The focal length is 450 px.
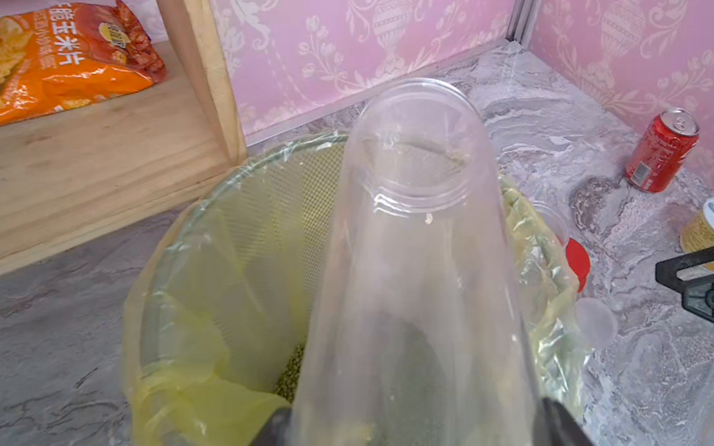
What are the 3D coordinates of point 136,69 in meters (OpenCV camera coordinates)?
(-0.189, -0.128, 0.410)

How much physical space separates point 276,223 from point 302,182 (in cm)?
3.6

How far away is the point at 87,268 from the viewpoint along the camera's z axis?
58.8 centimetres

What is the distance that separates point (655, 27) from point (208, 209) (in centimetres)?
75.2

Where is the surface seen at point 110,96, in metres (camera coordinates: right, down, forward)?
(-0.212, -0.107, 0.417)

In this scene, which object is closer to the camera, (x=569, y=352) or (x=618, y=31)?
(x=569, y=352)

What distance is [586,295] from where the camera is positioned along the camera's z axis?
545 millimetres

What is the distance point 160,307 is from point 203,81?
0.160 metres

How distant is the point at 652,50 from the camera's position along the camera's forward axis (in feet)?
2.218

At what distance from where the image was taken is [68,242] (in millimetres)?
354

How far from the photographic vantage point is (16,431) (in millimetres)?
490

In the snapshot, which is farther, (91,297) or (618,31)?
(618,31)

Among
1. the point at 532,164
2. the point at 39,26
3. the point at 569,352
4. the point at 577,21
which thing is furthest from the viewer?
the point at 577,21

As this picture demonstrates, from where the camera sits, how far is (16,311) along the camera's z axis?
559mm

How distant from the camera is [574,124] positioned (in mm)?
721

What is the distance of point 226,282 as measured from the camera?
314 mm

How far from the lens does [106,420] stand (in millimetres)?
492

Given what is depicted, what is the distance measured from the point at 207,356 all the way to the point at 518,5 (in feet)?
2.829

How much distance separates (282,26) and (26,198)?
380 millimetres

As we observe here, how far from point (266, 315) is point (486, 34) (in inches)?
28.83

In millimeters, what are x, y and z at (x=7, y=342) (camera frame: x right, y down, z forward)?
(-358, 113, 540)

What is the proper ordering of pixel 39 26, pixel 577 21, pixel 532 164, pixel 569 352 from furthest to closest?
pixel 577 21 → pixel 532 164 → pixel 39 26 → pixel 569 352

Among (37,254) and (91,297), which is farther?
(91,297)
